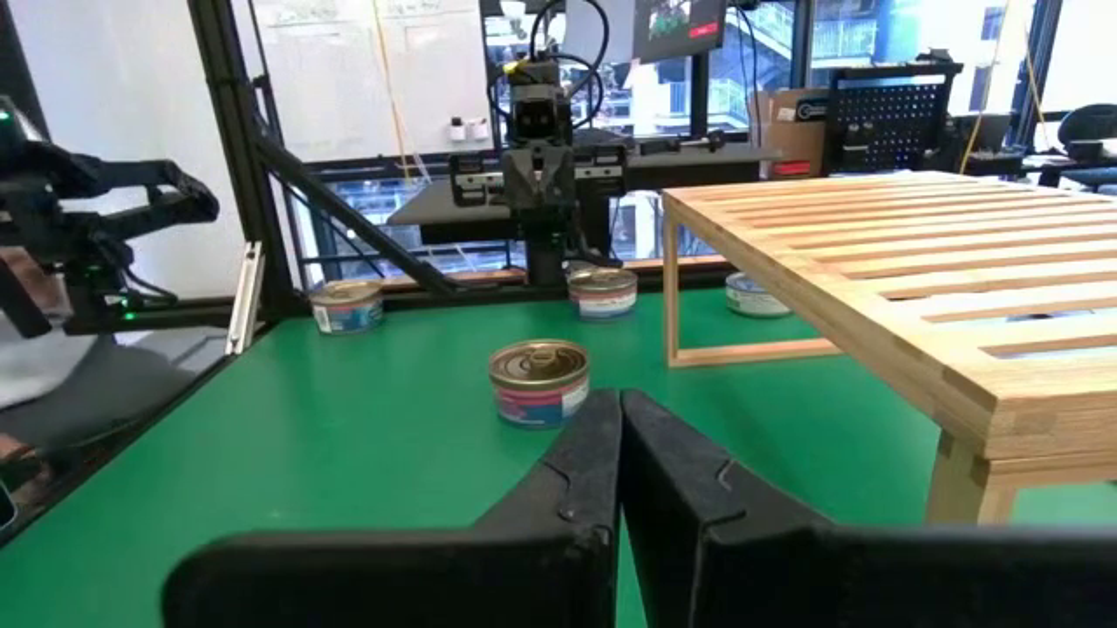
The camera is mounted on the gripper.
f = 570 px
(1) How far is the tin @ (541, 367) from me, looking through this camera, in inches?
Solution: 19.1
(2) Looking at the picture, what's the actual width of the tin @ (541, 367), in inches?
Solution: 3.1
